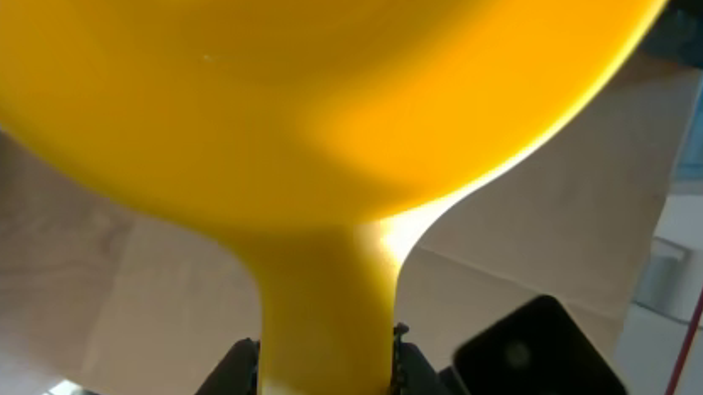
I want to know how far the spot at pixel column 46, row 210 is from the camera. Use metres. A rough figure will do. I'd estimate 0.59 m.
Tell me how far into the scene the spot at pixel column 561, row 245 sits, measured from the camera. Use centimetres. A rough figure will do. Its depth is about 86 cm.
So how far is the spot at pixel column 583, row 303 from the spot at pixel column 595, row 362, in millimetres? Roughly 752 mm in a straight line.
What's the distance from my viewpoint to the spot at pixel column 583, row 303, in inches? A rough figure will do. Close to 34 in.
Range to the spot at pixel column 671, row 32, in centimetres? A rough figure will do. Looks like 85 cm.
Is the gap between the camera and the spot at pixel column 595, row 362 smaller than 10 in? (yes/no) Yes.
